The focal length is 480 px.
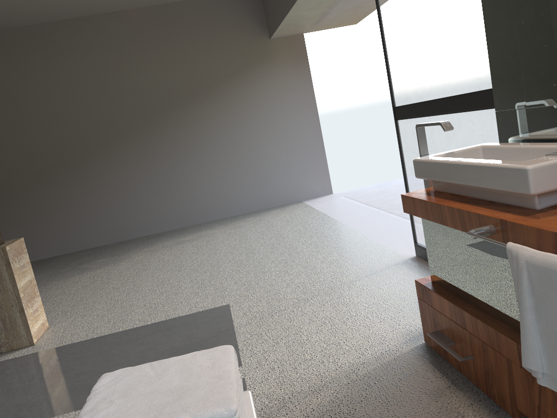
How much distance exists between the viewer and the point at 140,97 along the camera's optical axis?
6517 mm

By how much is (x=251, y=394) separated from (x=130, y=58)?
612 centimetres

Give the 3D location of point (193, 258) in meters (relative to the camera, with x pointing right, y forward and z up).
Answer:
(-0.85, 4.82, -0.55)

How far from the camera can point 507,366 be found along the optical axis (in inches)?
62.3

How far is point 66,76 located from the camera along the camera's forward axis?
6.33 meters

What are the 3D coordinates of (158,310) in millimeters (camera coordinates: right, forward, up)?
(-860, 3457, -762)

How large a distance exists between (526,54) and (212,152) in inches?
208

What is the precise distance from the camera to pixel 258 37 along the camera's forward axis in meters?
6.68

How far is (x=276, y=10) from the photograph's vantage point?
590cm

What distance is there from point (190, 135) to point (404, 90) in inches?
116

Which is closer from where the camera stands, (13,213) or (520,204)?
(520,204)

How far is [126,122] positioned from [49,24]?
5.02 feet

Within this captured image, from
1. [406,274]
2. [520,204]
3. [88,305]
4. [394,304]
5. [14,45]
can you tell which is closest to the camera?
[520,204]

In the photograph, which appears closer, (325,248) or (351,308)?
(351,308)

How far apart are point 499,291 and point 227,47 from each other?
18.9 feet

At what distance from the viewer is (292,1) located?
5.06m

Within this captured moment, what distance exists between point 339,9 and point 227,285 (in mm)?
3705

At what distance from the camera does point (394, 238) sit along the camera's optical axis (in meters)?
4.08

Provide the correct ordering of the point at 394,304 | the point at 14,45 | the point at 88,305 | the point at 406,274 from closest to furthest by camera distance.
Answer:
the point at 394,304
the point at 406,274
the point at 88,305
the point at 14,45

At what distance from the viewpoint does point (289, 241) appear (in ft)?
15.5

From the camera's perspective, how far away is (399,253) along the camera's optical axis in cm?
364

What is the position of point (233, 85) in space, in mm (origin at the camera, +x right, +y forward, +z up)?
(-631, 6702, 1645)

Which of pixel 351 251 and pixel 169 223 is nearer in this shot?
pixel 351 251
